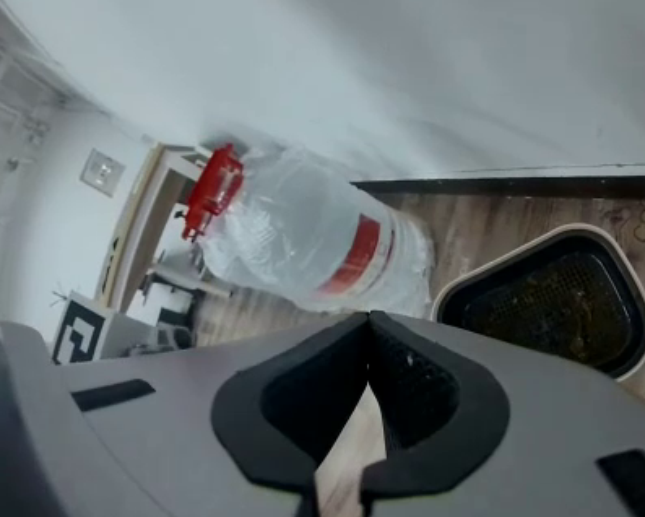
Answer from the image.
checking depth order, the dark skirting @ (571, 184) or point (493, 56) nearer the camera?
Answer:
Point (493, 56)
